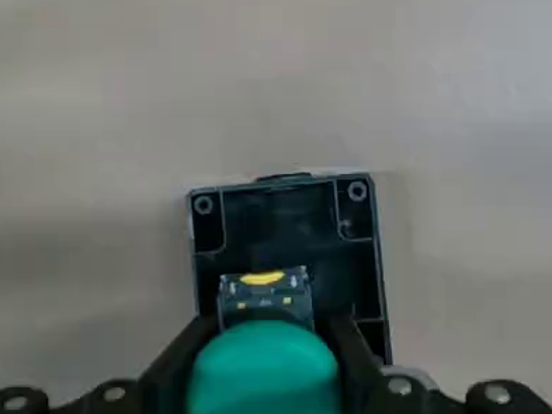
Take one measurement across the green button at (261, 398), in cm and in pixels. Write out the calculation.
Physical span: about 3.6 cm
Edge pixels: (187, 398), (339, 398)
Apparent span = 339 - 187 = 152 px
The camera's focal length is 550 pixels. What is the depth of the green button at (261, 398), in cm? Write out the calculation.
Distance = focal length * physical span / apparent span = 550 * 3.6 / 152 = 13.0 cm
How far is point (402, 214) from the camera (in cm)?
22.7
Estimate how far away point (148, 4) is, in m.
0.24
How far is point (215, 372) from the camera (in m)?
0.13
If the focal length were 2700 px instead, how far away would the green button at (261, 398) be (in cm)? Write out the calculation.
Distance = focal length * physical span / apparent span = 2700 * 3.6 / 152 = 63.9 cm
